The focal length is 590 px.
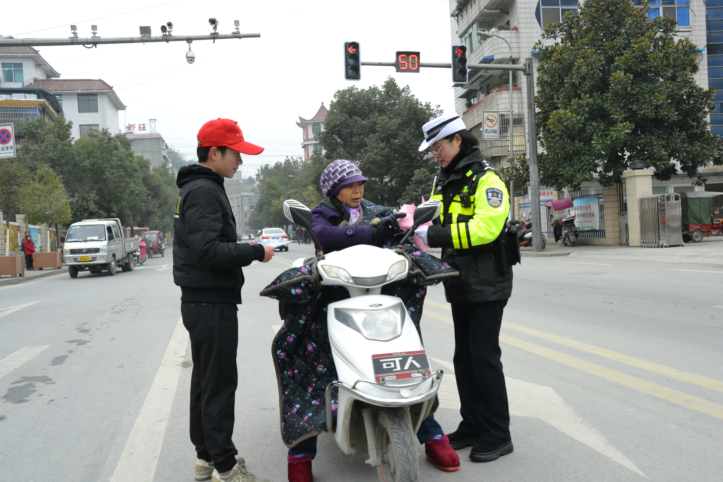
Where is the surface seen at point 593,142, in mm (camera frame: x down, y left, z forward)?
(-3374, -7974, 20344)

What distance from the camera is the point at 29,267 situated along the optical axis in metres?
26.1

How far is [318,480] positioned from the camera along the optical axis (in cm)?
304

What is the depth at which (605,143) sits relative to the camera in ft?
66.4

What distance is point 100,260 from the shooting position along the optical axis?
20594 millimetres

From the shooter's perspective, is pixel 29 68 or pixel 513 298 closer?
pixel 513 298

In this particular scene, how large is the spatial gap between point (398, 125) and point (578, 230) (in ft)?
49.0

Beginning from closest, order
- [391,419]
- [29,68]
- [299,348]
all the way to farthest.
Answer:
1. [391,419]
2. [299,348]
3. [29,68]

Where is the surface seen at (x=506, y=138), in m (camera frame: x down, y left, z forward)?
(-5.99, -8.49, 34.78)

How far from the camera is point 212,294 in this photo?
2949 mm

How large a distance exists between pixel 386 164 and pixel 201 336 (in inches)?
1356

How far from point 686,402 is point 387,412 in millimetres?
2493

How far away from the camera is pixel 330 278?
9.06ft

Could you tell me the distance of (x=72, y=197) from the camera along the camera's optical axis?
3781 cm

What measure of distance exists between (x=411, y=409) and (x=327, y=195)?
1.31 metres

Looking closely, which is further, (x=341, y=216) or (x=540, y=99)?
(x=540, y=99)

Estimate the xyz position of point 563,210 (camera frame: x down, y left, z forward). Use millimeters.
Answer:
(-1351, -9107, 26656)

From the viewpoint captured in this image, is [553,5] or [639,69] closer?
[639,69]

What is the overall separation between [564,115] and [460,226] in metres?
19.4

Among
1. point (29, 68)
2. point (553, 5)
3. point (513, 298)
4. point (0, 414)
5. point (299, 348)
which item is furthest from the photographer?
point (29, 68)

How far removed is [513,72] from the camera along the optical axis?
34.4 m

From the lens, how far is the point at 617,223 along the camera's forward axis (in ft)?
75.0

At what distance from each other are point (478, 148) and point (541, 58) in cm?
2109
